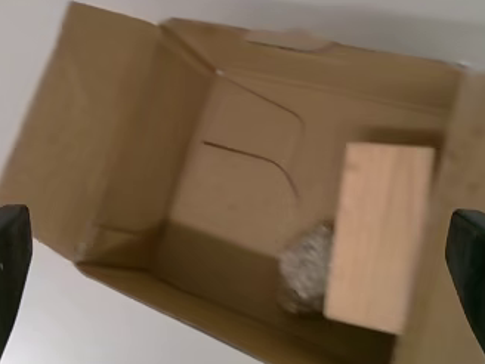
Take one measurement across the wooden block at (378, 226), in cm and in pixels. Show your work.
Real size ≈ 12.3 cm
Edges: (363, 325), (391, 146)
Size in the image = √((391 − 363)² + (325 − 146)²) = 181 px
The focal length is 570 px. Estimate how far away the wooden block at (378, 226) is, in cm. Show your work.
Depth = focal length × real size ÷ size in the image = 570 × 12.3 ÷ 181 = 38.7 cm
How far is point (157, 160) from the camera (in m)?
0.486
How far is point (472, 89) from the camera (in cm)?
31.2
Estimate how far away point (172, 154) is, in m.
0.502
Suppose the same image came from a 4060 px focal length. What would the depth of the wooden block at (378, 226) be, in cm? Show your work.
Depth = focal length × real size ÷ size in the image = 4060 × 12.3 ÷ 181 = 275.9 cm
